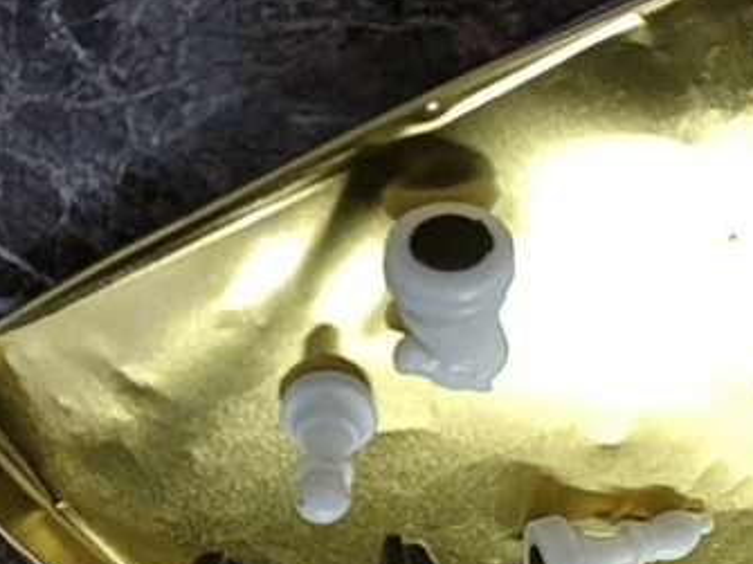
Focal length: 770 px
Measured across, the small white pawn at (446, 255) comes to 1.4 cm.
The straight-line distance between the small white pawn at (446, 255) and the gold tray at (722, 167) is 4.2 cm.
